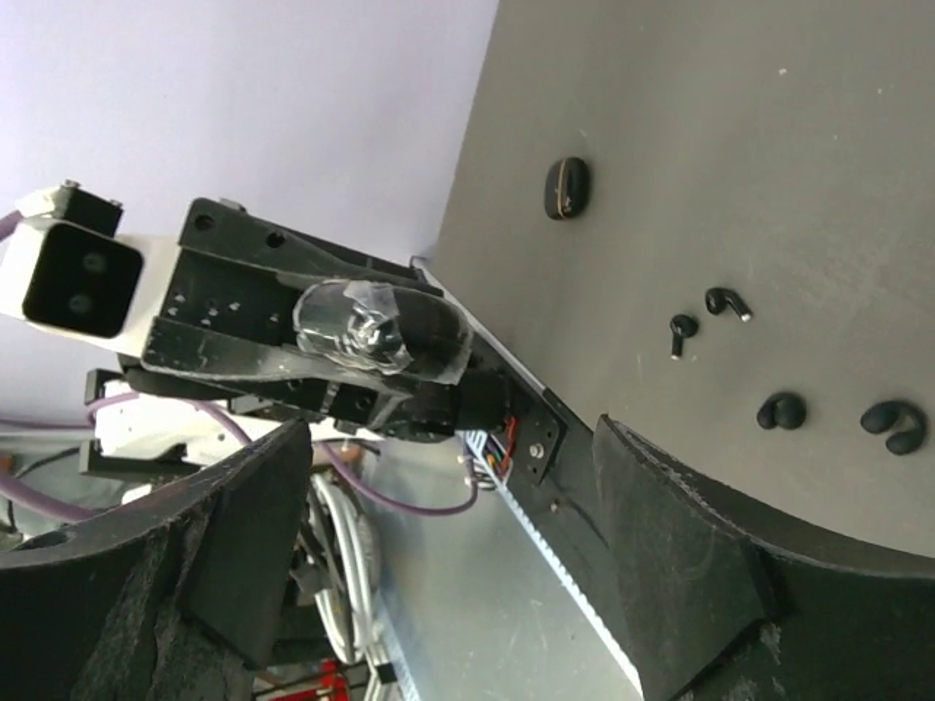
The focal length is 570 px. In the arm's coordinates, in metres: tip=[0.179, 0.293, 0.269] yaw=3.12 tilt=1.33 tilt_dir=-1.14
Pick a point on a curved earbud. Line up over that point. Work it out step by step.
Curved earbud: at (884, 415)
Spot straight below the gripper: (912, 447)
Error right in the picture ≈ -0.009 m
Error up in the picture ≈ 0.017 m
Picture right, in the arm's axes = (cos(yaw), sin(yaw)) = (cos(3.12), sin(3.12)) = (-1.000, 0.022)
Picture up, in the arm's axes = (-sin(yaw), cos(yaw)) = (-0.022, -1.000)
Move = error right · picture right + error up · picture up = -0.009 · (-1.000, 0.022) + 0.017 · (-0.022, -1.000) = (0.009, -0.017) m
Target = tip + move = (0.179, 0.293) + (0.009, -0.017) = (0.188, 0.276) m
Length of the move = √(0.009² + (-0.017)²) = 0.019 m
Lined up to begin with (within 0.02 m)? 0.019 < 0.02, so yes
